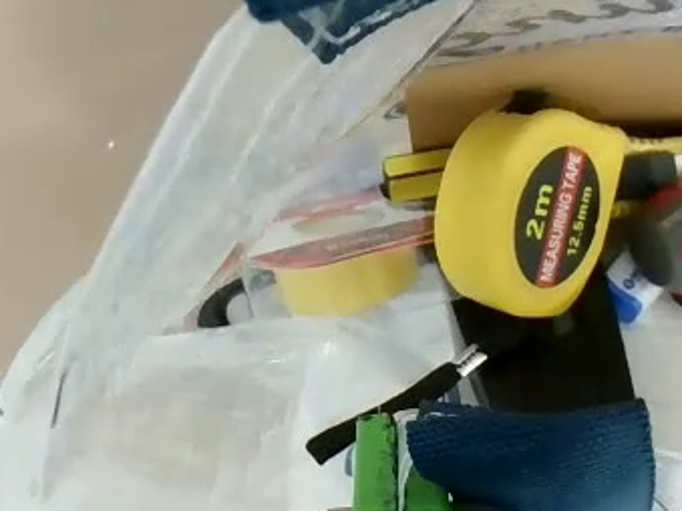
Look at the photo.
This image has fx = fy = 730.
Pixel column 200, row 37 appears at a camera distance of 27.1 centimetres.
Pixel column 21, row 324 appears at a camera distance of 29.7 centimetres.
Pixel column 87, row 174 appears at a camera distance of 28.3 centimetres.
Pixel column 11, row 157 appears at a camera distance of 27.7 centimetres.
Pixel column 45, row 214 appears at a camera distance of 28.6 centimetres.
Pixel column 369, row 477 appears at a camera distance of 12.6 centimetres.
